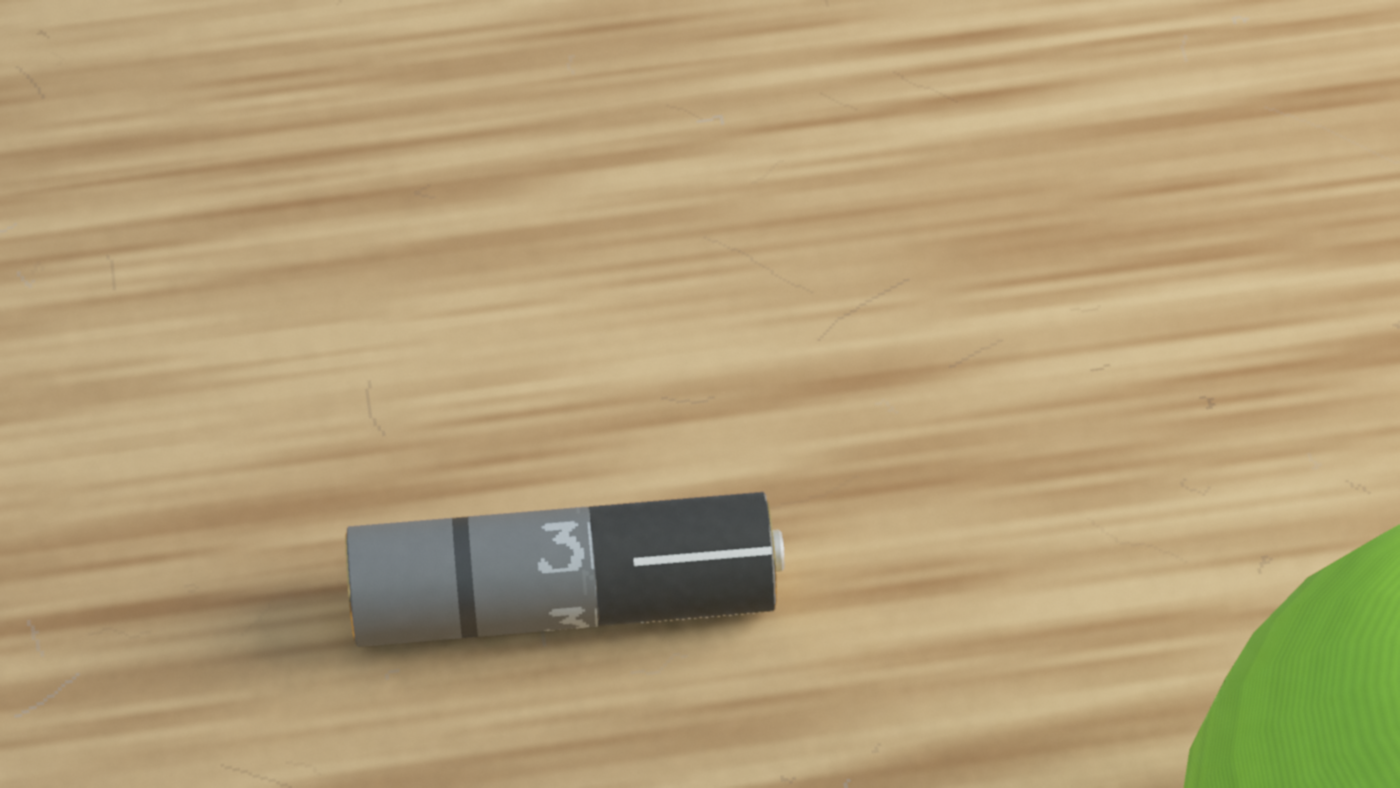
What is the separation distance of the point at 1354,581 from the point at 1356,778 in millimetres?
26

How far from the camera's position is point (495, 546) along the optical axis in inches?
20.19

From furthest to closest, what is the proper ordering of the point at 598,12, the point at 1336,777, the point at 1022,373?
the point at 598,12 → the point at 1022,373 → the point at 1336,777

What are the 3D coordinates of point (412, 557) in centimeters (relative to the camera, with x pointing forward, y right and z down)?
(51.2, -3.4, 1.9)

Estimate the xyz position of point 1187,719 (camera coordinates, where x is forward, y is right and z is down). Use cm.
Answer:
(51.3, 5.7, 3.8)

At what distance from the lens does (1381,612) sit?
43.8cm

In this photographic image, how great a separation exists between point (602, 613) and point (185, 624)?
0.051m

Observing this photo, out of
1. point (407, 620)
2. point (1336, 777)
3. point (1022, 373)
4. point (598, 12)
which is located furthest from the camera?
point (598, 12)

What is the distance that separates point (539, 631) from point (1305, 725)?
4.55 inches

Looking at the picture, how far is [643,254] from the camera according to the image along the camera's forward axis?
561 millimetres

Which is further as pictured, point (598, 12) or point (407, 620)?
point (598, 12)

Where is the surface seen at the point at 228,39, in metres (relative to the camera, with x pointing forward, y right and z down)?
(0.587, -0.063, -0.047)

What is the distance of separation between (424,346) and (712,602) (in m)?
0.059

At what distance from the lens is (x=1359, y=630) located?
43.8cm

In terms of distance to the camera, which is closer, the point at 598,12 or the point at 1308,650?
the point at 1308,650

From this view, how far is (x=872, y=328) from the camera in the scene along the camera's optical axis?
55.2 centimetres

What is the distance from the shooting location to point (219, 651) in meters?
0.522

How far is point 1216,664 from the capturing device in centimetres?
51.8

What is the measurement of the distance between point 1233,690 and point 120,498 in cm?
15.4

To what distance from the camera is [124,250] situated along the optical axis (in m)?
0.563

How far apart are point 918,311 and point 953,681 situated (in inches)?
2.27

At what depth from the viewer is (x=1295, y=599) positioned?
1.491 feet
